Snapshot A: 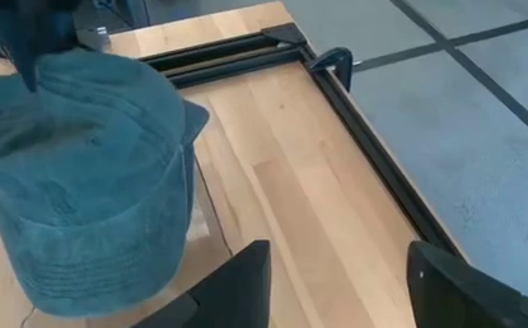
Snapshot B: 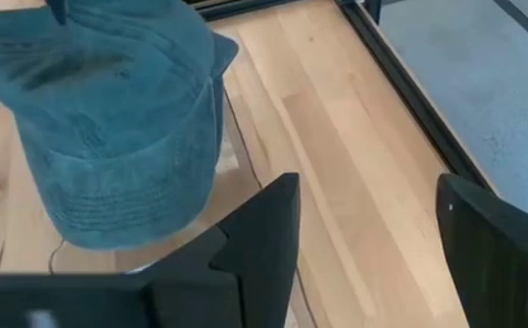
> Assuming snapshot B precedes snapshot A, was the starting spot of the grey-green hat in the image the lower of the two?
No.
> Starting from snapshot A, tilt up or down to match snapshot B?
Down.
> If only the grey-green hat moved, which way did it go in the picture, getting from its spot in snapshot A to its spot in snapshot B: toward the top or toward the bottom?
Toward the top.
